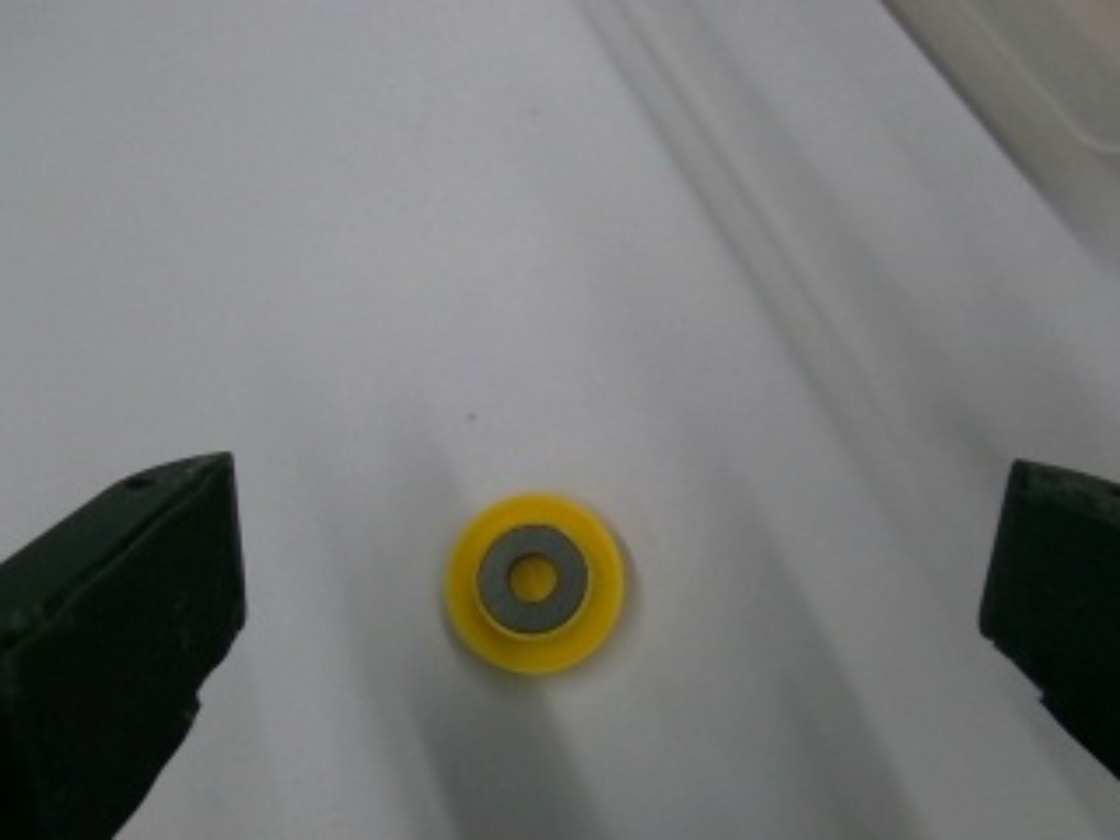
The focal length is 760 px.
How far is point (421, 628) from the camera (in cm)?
13.3
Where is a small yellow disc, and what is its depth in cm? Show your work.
Position in the image: (547, 652)
Edge pixels: (533, 495), (533, 673)
Apparent span = 673 - 495 = 178 px
Actual span: about 3.0 cm
Distance = focal length * actual span / apparent span = 760 * 3.0 / 178 = 12.8 cm
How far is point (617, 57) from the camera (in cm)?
17.5
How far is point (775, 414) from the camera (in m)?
0.141
